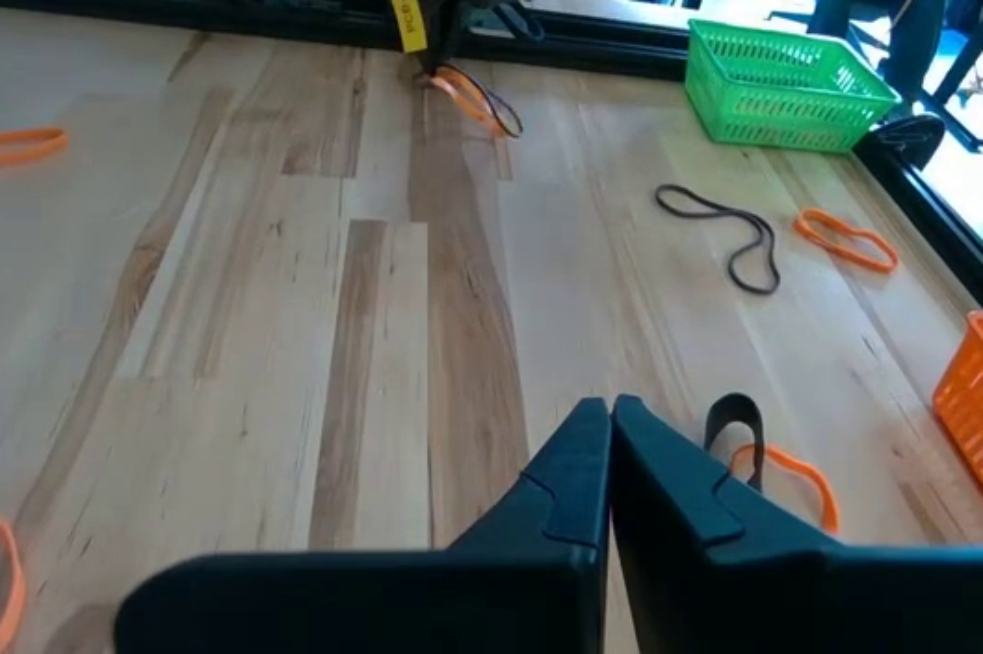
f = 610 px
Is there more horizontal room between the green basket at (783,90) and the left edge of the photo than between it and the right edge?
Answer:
yes
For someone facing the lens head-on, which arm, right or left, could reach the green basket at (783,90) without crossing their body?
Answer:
left
